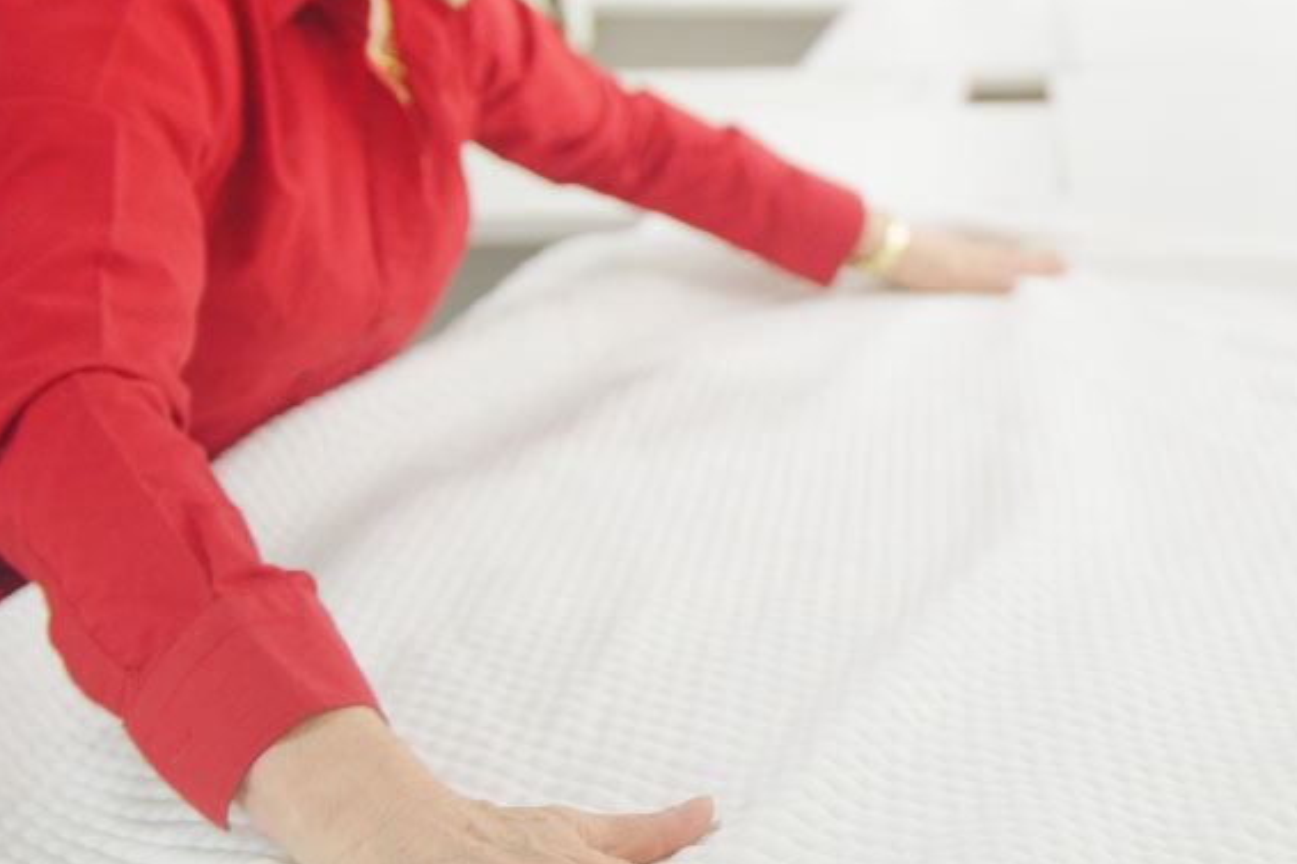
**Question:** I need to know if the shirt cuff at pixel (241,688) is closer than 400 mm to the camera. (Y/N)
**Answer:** N

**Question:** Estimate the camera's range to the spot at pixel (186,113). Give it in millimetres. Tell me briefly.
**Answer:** Close to 1057 mm.

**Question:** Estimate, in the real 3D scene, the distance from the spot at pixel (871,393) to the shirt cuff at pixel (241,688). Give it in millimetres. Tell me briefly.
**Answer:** About 531 mm apart.

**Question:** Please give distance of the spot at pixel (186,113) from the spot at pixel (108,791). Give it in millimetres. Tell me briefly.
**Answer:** Just about 323 mm.

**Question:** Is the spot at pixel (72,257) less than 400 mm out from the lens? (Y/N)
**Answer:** N

